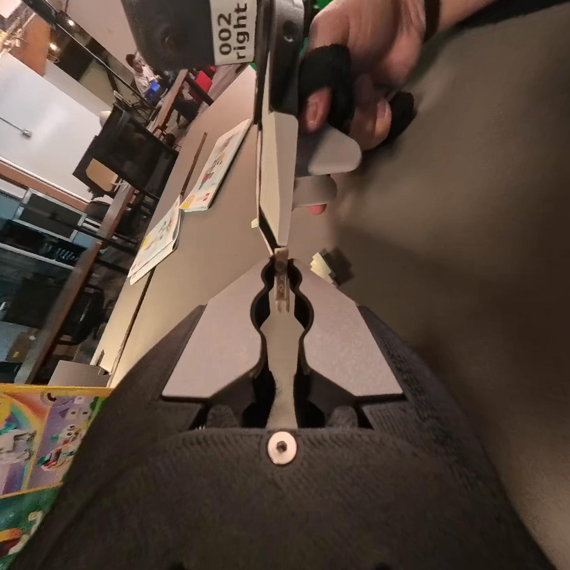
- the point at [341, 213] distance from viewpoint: 198 millimeters
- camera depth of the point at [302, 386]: 163 millimeters
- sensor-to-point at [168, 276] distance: 401 millimeters
